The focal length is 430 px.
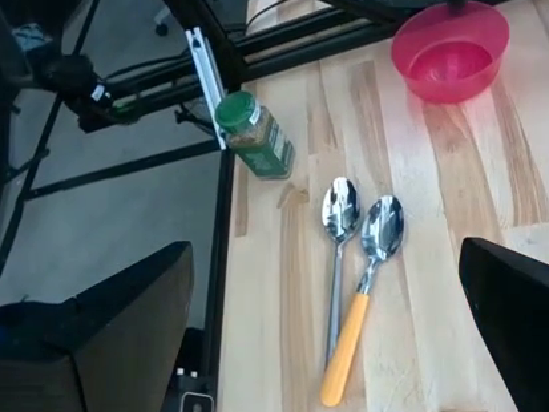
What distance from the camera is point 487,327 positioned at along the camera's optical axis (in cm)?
9.5

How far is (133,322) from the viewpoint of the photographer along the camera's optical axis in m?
0.076

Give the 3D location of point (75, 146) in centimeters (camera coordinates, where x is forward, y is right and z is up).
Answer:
(222.8, -100.8, 30.1)

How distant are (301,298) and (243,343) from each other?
0.230ft

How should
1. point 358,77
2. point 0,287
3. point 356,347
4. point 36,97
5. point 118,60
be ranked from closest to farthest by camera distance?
1. point 356,347
2. point 358,77
3. point 0,287
4. point 118,60
5. point 36,97

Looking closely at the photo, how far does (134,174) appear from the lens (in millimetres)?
1919

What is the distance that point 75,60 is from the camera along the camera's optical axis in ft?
2.049

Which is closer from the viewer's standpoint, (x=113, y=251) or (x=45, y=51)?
(x=45, y=51)

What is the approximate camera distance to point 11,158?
2.417 m

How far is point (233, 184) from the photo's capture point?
1.730 feet

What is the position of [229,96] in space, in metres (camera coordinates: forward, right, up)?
(0.434, -0.045, 0.110)

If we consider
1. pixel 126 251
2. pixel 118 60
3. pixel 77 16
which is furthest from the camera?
pixel 77 16

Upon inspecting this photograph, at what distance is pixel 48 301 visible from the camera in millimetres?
1754

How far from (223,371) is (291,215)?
0.552 ft

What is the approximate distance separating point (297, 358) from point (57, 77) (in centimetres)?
49.2

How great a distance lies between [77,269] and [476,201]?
5.601 ft

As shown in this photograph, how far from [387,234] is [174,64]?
1.482ft

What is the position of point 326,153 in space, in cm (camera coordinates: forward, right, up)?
(48.8, 5.9, 6.0)

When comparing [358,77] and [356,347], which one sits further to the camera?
[358,77]

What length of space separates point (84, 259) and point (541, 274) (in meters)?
1.898

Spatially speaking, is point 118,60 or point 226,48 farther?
point 118,60

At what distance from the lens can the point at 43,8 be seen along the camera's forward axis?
2.805 meters

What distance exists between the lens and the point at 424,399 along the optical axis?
13.24 inches
